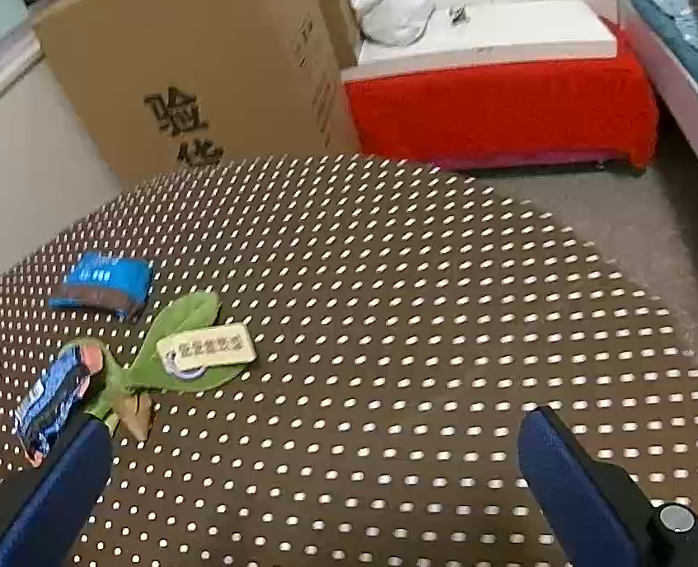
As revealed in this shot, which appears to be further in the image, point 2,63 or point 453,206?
point 2,63

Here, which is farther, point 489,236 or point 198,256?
point 198,256

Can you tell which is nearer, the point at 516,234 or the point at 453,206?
the point at 516,234

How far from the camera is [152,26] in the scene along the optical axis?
719mm

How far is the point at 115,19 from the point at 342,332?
0.754m

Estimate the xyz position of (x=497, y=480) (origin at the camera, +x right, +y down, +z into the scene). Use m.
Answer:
(0.063, 0.082, 0.195)

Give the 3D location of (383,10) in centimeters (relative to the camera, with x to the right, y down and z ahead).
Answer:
(9.4, -66.8, 111.8)

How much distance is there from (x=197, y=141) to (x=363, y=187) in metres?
0.676

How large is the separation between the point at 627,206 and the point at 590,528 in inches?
52.06

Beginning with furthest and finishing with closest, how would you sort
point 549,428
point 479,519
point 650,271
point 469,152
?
1. point 469,152
2. point 650,271
3. point 479,519
4. point 549,428

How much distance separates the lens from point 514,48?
1072mm

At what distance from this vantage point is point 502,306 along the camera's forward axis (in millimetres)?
249

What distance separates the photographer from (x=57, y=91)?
0.835 meters

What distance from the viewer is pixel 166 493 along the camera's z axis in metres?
0.224

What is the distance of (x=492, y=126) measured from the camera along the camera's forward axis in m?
1.189

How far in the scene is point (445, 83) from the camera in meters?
1.119

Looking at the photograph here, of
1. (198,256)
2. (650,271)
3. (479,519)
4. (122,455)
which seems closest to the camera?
(479,519)

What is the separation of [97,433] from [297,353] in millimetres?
166

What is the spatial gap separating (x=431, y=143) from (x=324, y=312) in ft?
3.514

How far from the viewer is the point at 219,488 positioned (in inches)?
8.68

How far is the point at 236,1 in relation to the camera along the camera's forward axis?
687mm

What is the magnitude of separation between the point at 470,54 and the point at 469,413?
1098 millimetres

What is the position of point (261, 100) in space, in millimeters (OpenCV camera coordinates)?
(-150, -320, 840)
